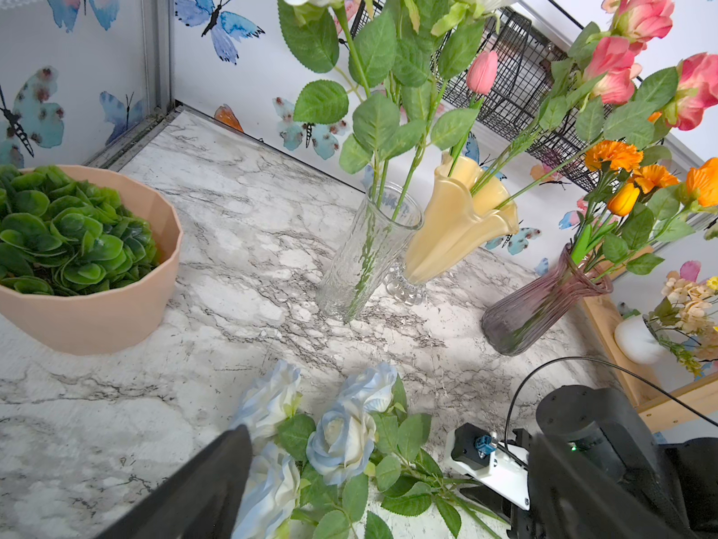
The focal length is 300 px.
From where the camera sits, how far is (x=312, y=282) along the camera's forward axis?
48.8cm

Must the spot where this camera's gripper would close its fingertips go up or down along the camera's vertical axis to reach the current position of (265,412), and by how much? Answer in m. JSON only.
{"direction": "down", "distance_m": 0.075}

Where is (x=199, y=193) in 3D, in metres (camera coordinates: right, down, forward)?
(-0.245, -0.110, 0.503)

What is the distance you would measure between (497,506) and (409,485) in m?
0.09

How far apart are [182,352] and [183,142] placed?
0.37m

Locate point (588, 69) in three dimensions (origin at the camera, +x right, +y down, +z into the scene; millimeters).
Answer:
(298, -243, 367)

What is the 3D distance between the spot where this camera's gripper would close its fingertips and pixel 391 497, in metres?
0.30

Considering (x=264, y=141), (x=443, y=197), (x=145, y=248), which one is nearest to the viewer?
(x=145, y=248)

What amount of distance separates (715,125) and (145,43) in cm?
110.4

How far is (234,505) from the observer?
0.09 m

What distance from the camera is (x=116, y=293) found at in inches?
10.16

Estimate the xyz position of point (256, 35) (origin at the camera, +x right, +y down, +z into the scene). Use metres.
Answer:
(-0.172, -0.374, 0.543)

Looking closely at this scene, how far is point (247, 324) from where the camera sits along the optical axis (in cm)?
40.5

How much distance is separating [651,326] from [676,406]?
163 millimetres

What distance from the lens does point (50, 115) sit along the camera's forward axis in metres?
0.43

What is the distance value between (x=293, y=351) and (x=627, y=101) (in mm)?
536

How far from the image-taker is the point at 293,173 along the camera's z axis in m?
0.64

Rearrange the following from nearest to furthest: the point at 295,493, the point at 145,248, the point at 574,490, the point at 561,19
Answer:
the point at 574,490 < the point at 295,493 < the point at 145,248 < the point at 561,19

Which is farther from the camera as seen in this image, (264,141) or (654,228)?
(264,141)

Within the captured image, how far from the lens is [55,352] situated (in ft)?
1.04

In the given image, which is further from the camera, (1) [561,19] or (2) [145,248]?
(1) [561,19]

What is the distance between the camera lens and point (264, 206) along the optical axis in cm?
54.5

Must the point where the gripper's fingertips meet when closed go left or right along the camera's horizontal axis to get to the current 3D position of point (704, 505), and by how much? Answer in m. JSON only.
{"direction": "right", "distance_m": 0.229}

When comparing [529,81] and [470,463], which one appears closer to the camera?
[470,463]

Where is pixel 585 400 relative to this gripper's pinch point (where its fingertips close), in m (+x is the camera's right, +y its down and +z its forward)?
(0.175, 0.048, 0.133)

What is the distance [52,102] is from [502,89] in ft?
2.25

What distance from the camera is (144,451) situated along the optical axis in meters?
0.30
